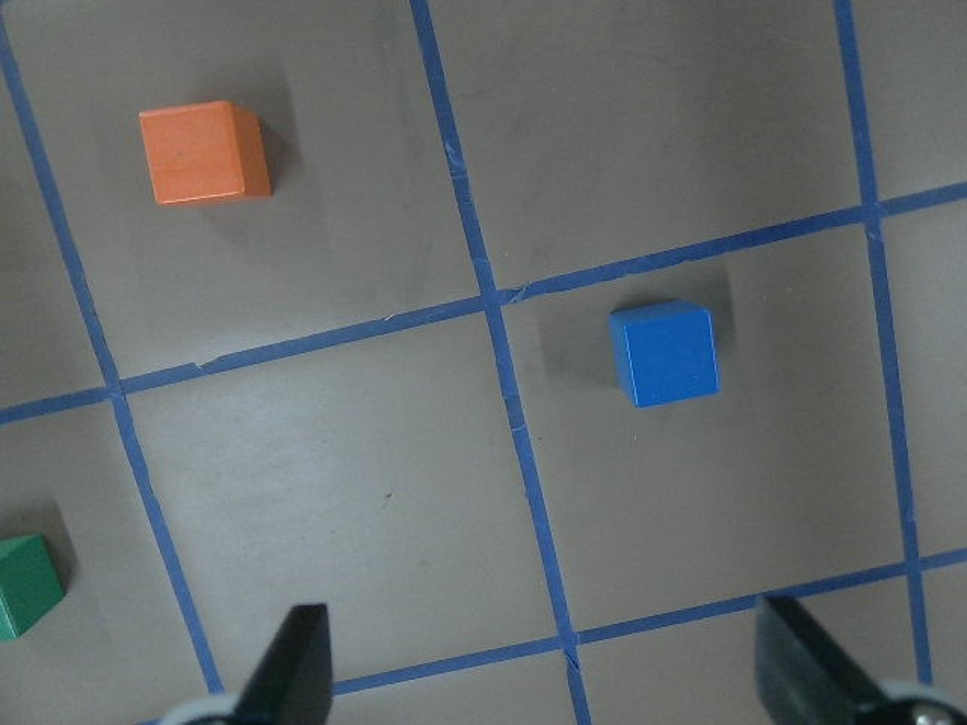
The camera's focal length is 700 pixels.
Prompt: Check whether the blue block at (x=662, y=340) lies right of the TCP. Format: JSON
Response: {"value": true}

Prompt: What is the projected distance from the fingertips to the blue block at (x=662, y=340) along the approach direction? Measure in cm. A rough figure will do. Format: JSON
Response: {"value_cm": 23}

